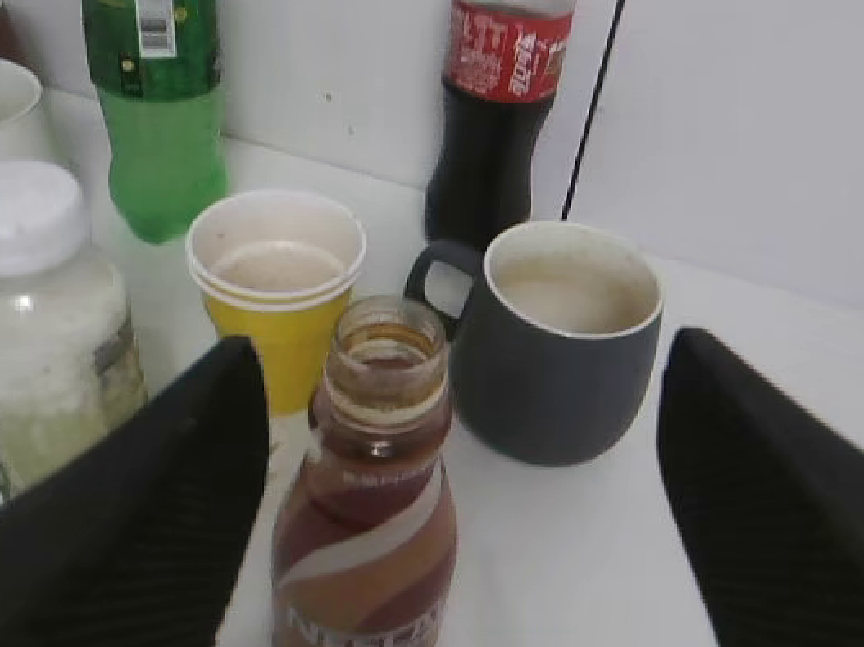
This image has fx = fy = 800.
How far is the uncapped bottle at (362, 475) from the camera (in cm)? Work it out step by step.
True span ≈ 4.0 cm
Edges: (297, 475), (446, 475)
Apparent span = 446 − 297 = 149 px
Distance from the camera = focal length × true span ÷ apparent span = 800 × 4.0 ÷ 149 = 21.5 cm
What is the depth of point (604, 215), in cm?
49.0
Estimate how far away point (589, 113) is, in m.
0.46
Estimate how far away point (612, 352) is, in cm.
31.4
